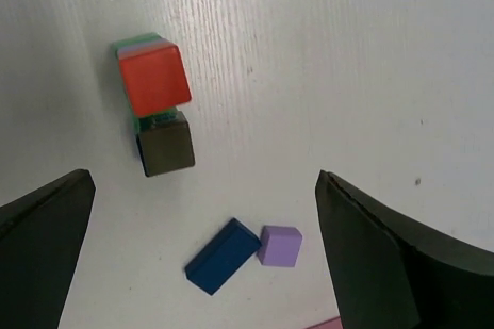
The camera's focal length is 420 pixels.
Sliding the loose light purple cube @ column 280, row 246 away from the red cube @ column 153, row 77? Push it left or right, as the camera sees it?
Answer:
right
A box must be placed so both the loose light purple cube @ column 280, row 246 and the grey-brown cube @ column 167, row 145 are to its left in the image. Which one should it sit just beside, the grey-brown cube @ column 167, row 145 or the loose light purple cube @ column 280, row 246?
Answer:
the loose light purple cube
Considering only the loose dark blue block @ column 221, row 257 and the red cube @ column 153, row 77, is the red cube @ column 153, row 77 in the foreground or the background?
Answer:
the foreground
